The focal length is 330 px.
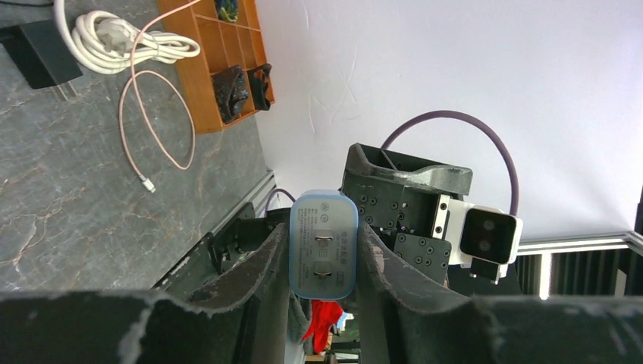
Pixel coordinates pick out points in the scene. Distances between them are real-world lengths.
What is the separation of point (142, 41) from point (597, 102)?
0.94 m

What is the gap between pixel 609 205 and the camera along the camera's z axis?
83.8 cm

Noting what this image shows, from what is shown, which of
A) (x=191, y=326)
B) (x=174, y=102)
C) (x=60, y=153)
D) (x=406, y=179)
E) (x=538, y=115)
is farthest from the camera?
(x=538, y=115)

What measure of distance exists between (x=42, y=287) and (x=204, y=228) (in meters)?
0.26

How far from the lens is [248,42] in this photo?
0.69 meters

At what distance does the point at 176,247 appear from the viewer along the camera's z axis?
454 millimetres

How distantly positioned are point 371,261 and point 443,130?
2.615ft

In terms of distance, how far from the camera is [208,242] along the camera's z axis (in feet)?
1.76

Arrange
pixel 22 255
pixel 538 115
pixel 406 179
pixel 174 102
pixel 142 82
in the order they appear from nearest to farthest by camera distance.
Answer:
pixel 406 179
pixel 22 255
pixel 142 82
pixel 174 102
pixel 538 115

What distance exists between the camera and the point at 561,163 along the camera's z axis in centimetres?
81.7

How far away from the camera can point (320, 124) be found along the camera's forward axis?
855 mm

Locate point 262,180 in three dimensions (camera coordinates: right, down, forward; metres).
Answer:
(-0.160, -0.007, 0.821)

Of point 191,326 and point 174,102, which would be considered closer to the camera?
point 191,326

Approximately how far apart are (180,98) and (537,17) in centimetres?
76.4

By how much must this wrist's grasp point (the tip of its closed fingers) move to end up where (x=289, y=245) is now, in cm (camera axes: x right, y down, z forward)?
(-1.2, 0.5, -2.6)

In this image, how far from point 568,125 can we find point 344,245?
887 millimetres

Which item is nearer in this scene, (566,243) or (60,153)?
(60,153)

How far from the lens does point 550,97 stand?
77.0 cm

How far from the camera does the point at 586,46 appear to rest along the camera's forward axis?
72.7cm

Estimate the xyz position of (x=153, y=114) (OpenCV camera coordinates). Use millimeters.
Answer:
(-231, -92, 435)

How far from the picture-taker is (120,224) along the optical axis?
359 mm

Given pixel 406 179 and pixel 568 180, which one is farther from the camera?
pixel 568 180

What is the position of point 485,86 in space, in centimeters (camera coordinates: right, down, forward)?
(37.9, -23.2, 77.8)

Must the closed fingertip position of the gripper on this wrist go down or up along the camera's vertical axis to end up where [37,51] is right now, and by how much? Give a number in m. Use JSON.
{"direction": "up", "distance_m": 0.126}

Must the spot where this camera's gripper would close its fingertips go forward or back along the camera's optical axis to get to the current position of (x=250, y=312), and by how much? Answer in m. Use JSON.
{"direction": "back", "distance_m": 0.097}

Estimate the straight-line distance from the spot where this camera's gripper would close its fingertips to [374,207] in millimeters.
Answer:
118

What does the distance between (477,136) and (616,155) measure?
1.111ft
